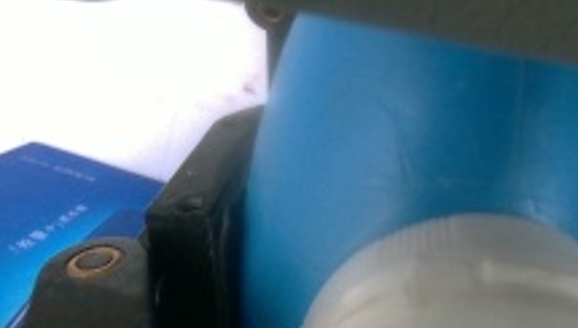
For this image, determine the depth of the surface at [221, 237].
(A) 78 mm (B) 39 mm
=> (A) 78 mm
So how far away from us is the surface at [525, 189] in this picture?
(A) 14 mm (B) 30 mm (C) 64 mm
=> (C) 64 mm
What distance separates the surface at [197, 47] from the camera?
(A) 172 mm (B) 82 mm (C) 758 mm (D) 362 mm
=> (D) 362 mm
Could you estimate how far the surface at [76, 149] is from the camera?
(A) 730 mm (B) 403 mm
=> (B) 403 mm
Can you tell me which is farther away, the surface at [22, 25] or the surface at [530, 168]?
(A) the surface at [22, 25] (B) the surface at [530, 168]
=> (A) the surface at [22, 25]
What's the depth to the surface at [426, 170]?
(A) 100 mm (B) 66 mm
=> (B) 66 mm
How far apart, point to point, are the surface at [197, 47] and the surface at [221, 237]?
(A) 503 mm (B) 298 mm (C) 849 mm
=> (B) 298 mm
